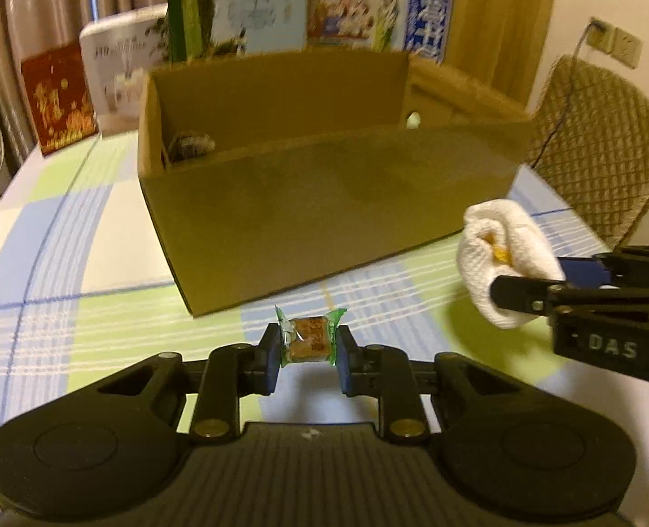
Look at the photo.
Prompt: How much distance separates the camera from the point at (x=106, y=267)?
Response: 0.266 m

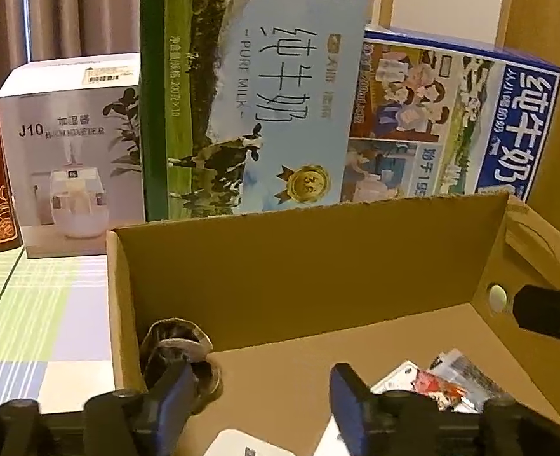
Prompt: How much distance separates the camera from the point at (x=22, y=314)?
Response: 0.388 m

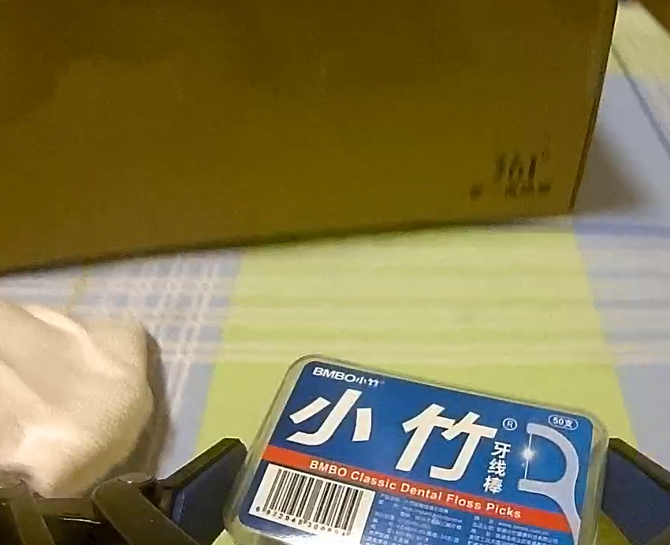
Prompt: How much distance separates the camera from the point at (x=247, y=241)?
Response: 0.264 m

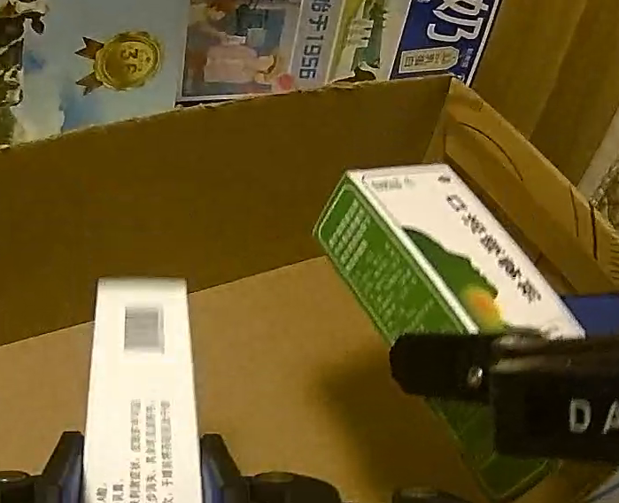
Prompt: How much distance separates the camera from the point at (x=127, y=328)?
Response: 0.157 m

